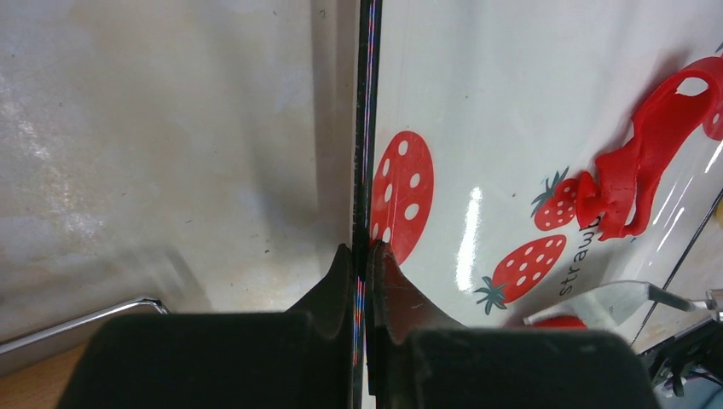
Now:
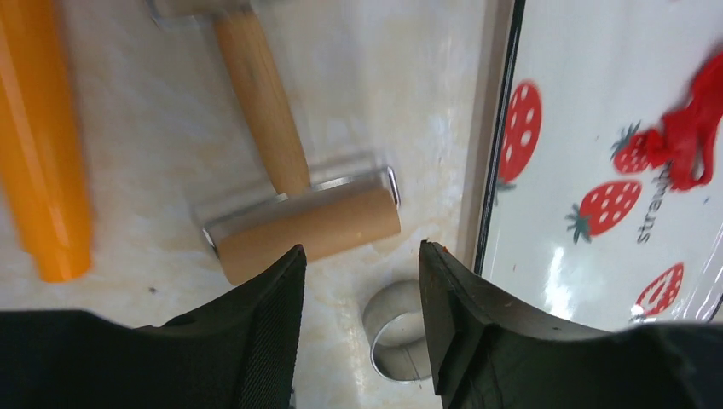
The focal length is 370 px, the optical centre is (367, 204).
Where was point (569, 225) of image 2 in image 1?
[479, 299]
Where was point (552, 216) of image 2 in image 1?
[454, 293]
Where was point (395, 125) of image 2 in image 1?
[167, 214]
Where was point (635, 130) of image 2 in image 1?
[562, 179]
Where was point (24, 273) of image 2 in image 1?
out of view
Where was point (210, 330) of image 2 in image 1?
on the gripper
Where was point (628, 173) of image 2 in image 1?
[552, 227]
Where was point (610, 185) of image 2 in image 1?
[530, 245]
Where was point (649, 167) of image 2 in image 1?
[576, 216]
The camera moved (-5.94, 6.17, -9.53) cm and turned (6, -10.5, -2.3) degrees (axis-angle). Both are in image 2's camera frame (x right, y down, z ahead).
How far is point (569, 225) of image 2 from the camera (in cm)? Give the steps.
Same point in image 1: (479, 299)
Lens distortion: small
Corrected for the turn = (479, 299) rotated by (-6, 10.5, 2.3) degrees = (559, 358)
Disparity in y = 358 - 225 = 133 px
Pixels from centre = 358 - 204 = 154 px
Depth = (focal length · move down - pixels from centre · move ahead) / disparity = (370 · 6.17 - 154 · (-9.53)) / 133 = (2282.9 - (-1467.62)) / 133 = 3750.52 / 133 = 28.2 cm
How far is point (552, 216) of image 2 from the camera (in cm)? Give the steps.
Same point in image 1: (454, 293)
Lens distortion: small
Corrected for the turn = (454, 293) rotated by (-6, 10.5, 2.3) degrees = (529, 348)
Disparity in y = 348 - 216 = 132 px
Pixels from centre = 348 - 204 = 144 px
Depth = (focal length · move down - pixels from centre · move ahead) / disparity = (370 · 6.17 - 144 · (-9.53)) / 132 = (2282.9 - (-1372.32)) / 132 = 3655.22 / 132 = 27.7 cm
